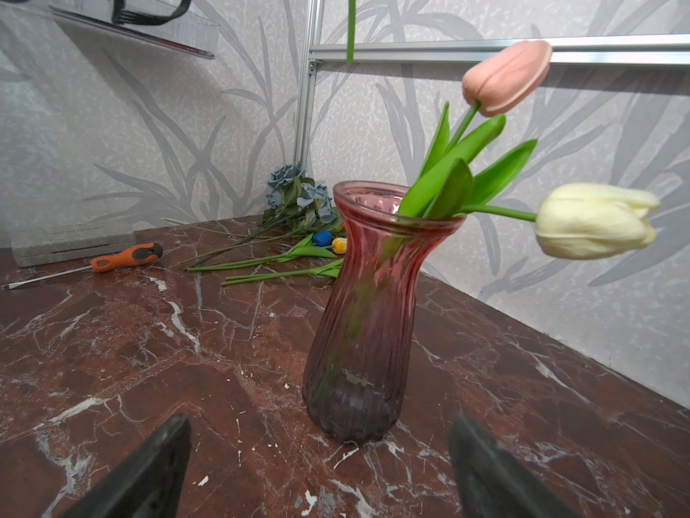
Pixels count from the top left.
(1) Towing the vase and the cream tulip near <592, 223> away from the lens together, is the vase the trailing one?
Solution: no
(2) A point further along the ray from the cream tulip near <592, 223> past the vase lies on which side of the vase, left or right?
Solution: left
(3) Is it false that the vase is closer to the camera than the cream tulip near <592, 223>?
Solution: yes
(4) Would turning the camera left swing it away from or toward the cream tulip near <592, 223>?
Solution: away from
(5) If I tell someone standing where the camera is to look left of the vase to find the pink tulip near <500, 81>, is that correct advice?
Solution: no
